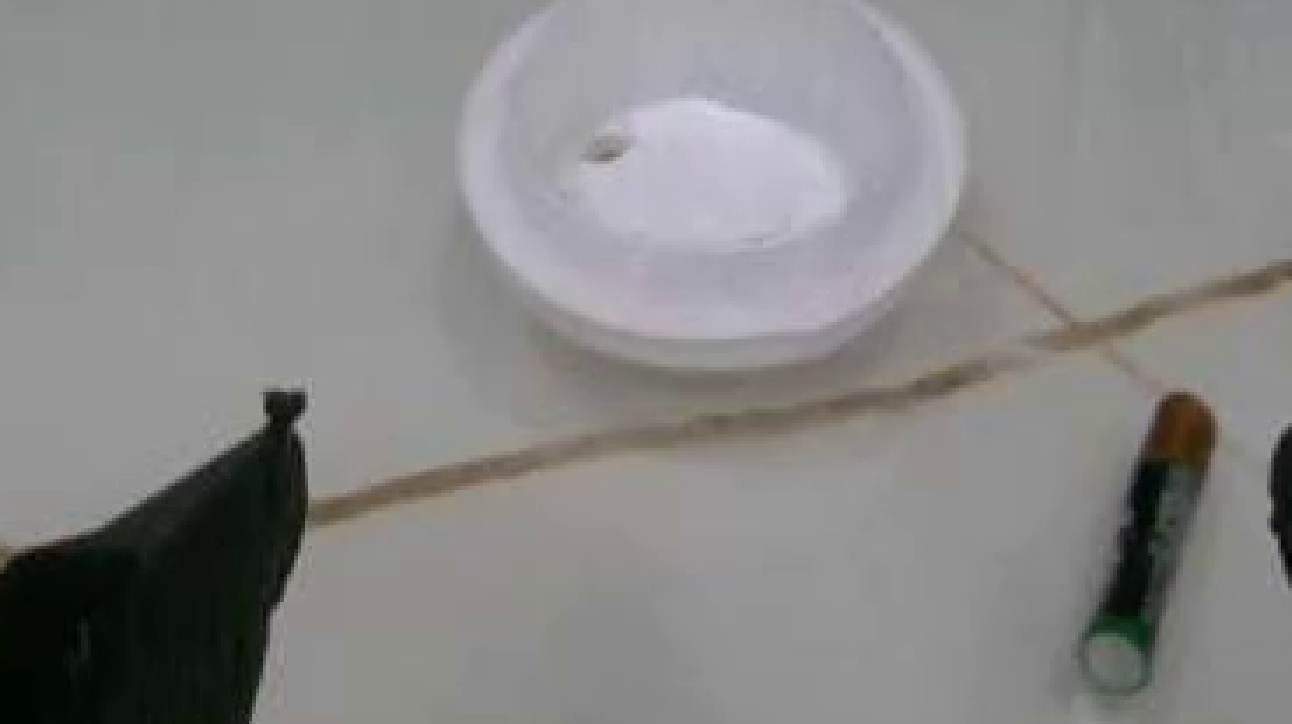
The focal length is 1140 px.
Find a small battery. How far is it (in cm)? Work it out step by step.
Location: (1139, 543)
Opposite edges: (1104, 695), (1190, 392)
Size in pixels = √((1190 - 1104)² + (695 - 392)²) = 315 px
Physical size ≈ 4.7 cm
Distance = focal length · physical size / size in pixels = 1140 · 4.7 / 315 = 17.0 cm
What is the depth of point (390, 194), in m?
0.245
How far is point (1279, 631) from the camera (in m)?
0.170
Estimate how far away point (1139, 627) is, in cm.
16.3
